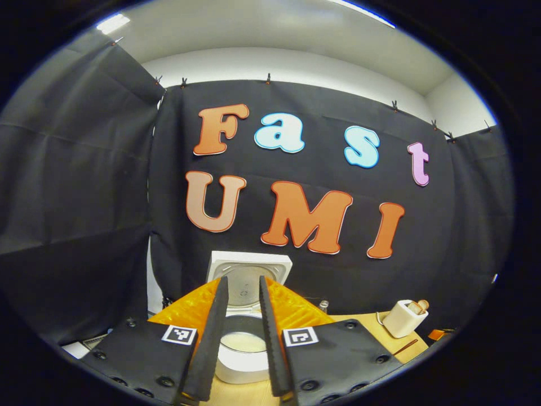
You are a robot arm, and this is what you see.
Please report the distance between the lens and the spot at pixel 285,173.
The camera is 30.7 inches from the spot at pixel 285,173.
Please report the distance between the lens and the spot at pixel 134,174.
The camera is 27.9 inches from the spot at pixel 134,174.
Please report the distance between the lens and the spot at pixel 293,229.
The camera is 30.4 inches from the spot at pixel 293,229.
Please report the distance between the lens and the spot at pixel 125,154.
The camera is 24.6 inches from the spot at pixel 125,154.
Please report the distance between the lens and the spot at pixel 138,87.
The camera is 22.7 inches from the spot at pixel 138,87.
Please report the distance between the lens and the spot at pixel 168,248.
The camera is 35.4 inches from the spot at pixel 168,248.
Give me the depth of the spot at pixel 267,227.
Maybe 31.1 inches.
